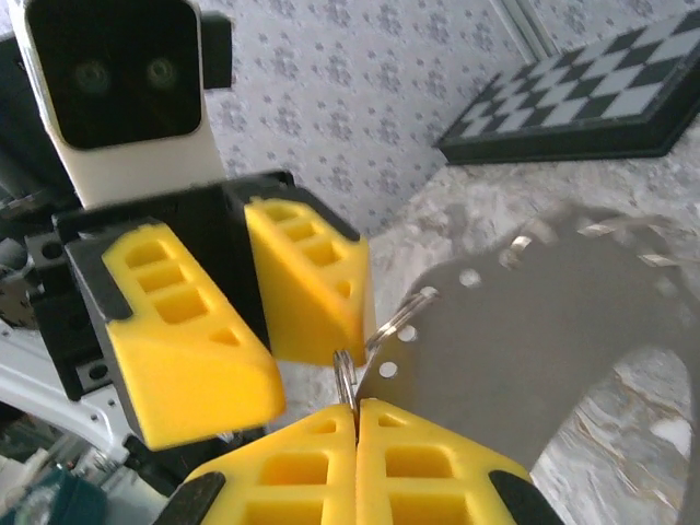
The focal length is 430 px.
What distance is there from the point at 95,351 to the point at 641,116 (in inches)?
18.12

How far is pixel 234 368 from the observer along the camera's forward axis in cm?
8.7

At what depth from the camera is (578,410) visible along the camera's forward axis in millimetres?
293

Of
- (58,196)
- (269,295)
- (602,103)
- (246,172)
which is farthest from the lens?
(246,172)

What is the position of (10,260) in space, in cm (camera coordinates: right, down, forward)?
(-18.6, -0.1, 23.1)

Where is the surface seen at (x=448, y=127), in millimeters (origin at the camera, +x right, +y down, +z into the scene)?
(160, -223, 700)

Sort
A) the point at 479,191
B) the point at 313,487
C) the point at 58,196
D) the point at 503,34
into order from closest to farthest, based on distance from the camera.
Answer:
the point at 313,487 → the point at 58,196 → the point at 479,191 → the point at 503,34

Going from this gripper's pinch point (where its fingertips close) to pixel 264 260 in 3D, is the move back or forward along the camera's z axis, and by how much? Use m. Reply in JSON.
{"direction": "forward", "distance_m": 0.042}

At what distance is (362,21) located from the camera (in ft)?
2.220

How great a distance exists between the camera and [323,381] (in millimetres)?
536

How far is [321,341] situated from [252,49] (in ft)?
2.116

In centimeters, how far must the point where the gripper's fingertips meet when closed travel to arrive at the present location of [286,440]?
2.3

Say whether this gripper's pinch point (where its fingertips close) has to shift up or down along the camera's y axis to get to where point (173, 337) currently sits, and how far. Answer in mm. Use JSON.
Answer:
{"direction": "up", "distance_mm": 20}

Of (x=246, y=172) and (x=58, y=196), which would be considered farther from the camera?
(x=246, y=172)

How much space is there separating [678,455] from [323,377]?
0.377m

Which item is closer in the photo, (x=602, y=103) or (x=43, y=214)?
(x=43, y=214)

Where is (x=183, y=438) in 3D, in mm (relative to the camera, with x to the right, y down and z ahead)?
(-38, 40, 96)

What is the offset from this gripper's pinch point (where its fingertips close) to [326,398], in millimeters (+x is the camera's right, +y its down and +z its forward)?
(-31, 126, 413)

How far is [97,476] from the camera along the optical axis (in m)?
0.837

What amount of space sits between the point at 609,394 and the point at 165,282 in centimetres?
29.7

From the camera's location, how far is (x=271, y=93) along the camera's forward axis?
669 mm

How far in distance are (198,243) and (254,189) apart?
27 mm

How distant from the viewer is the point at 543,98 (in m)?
0.547

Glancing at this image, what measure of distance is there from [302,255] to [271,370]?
4.1 centimetres

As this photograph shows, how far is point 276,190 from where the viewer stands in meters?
0.150

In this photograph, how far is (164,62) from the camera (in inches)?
5.09
